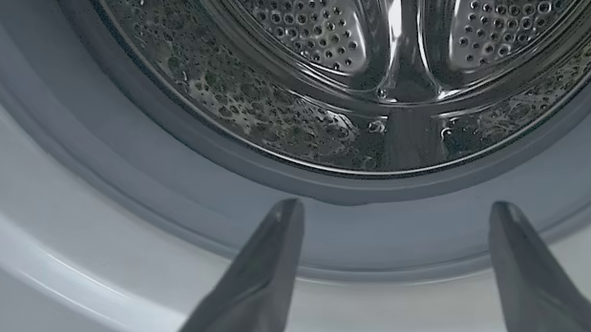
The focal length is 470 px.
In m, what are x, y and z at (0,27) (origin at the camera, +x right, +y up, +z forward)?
(-0.121, 0.058, 0.228)

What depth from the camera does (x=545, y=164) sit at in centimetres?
21.9

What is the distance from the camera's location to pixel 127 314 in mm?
322

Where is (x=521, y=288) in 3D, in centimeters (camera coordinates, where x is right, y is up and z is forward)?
(3.7, -2.0, 7.1)

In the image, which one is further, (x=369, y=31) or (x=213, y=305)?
(x=369, y=31)

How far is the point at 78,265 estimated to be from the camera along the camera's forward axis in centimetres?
31.8

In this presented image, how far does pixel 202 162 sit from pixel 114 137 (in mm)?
50

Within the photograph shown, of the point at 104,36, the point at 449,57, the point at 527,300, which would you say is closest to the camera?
the point at 527,300

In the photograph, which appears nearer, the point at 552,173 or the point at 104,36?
the point at 552,173

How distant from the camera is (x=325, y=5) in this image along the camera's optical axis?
1.809ft

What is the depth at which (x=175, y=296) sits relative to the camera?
12.58 inches

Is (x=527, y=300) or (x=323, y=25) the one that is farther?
(x=323, y=25)

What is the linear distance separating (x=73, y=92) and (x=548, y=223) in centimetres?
23.7

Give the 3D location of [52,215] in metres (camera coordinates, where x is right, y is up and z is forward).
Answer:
(-0.130, -0.027, 0.296)

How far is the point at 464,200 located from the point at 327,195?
0.087 meters

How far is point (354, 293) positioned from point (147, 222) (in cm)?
12.1

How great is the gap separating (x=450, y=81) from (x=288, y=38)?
0.204m

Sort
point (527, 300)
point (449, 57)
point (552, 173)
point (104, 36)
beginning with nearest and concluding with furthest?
point (527, 300), point (552, 173), point (104, 36), point (449, 57)

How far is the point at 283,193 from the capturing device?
29.9 cm

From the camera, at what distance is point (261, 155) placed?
12.74 inches

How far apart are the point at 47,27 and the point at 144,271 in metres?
0.145

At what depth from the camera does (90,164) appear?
263 millimetres

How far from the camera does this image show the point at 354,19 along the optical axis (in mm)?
555
